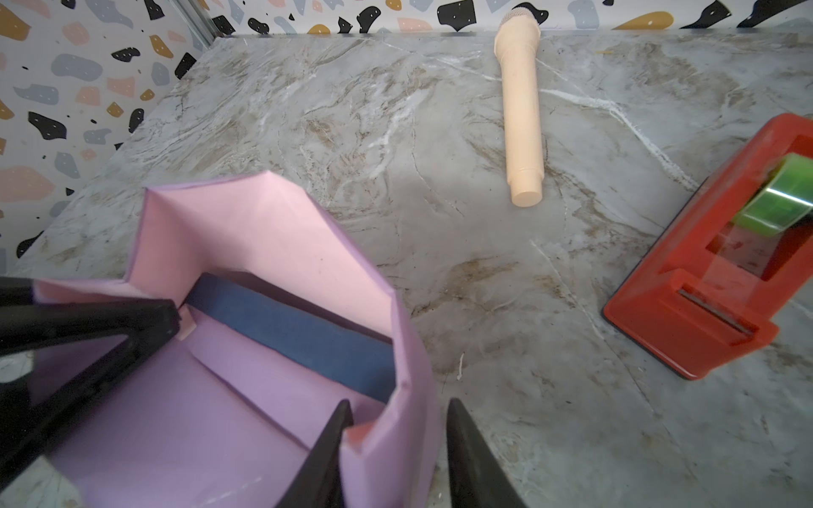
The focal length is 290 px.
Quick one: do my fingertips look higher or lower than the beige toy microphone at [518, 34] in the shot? lower
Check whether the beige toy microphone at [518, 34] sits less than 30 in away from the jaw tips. yes
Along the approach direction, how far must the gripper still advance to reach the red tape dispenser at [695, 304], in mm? ~58 mm
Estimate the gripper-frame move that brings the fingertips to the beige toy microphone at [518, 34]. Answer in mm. 132 mm to the right / 145 mm up / 311 mm forward
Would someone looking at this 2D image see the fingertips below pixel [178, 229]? yes
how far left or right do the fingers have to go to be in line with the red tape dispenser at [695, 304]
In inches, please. 6.2 in to the right
